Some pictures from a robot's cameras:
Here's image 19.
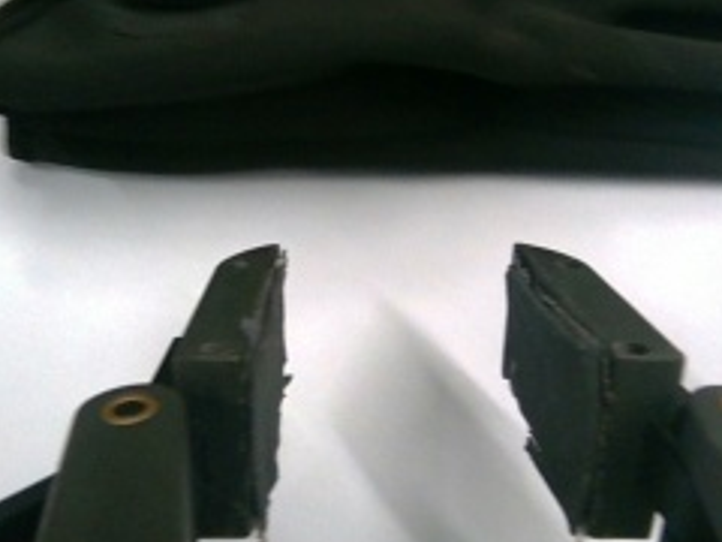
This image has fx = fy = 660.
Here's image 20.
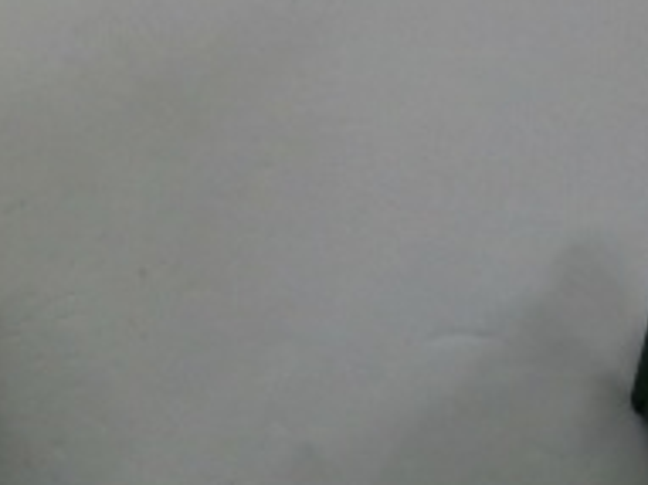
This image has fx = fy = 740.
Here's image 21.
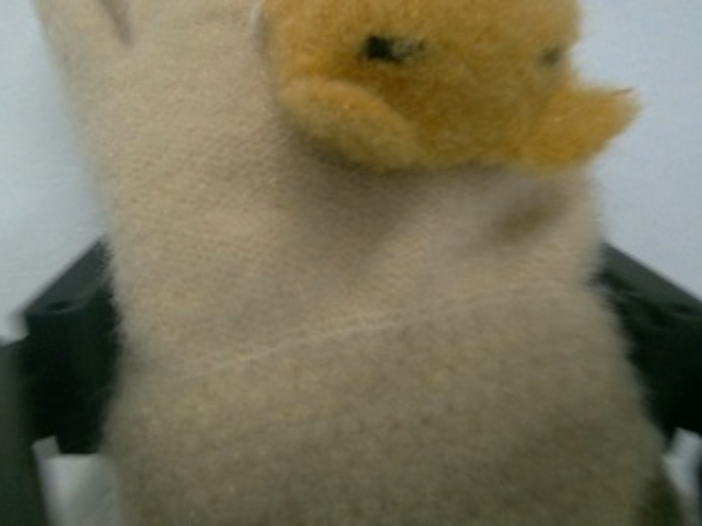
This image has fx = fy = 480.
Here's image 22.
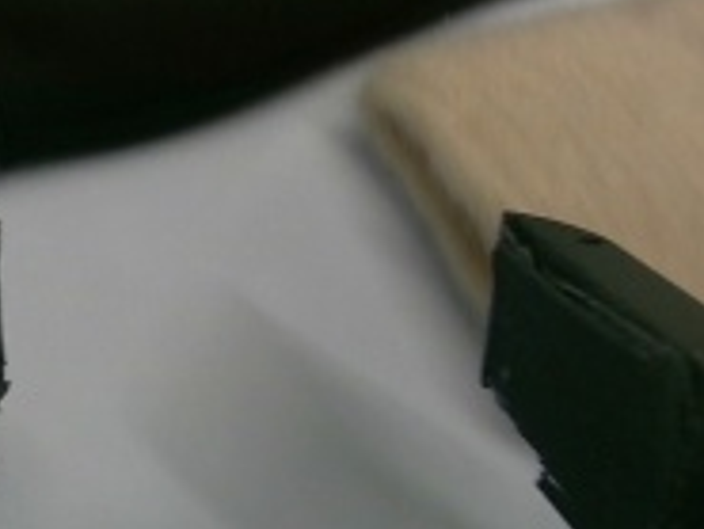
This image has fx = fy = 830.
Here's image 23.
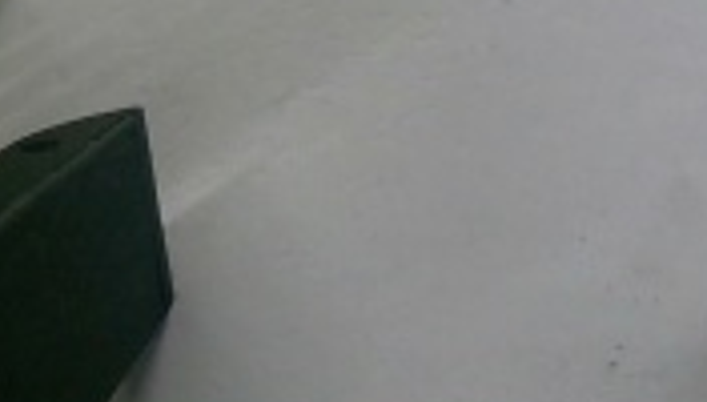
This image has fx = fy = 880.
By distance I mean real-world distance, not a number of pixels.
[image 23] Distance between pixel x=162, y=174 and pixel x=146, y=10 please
2.4 centimetres
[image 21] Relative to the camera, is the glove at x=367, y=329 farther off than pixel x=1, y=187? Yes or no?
no
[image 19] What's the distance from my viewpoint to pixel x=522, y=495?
12.3 centimetres
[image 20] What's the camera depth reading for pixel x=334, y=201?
11.3 centimetres
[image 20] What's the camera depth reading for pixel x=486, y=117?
12.4 centimetres
